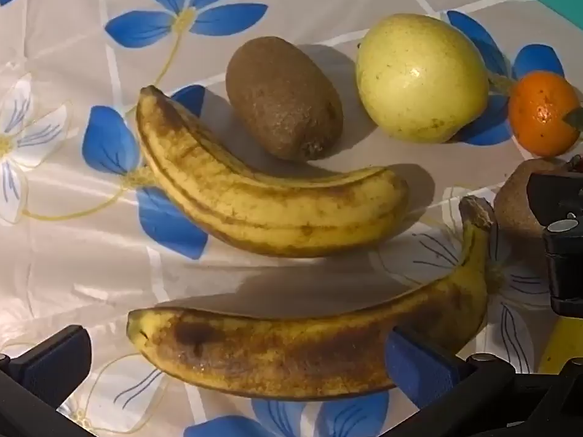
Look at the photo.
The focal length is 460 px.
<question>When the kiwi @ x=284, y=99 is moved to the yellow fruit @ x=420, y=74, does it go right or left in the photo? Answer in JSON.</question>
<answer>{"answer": "right"}</answer>
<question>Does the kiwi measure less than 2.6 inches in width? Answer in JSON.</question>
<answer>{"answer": true}</answer>
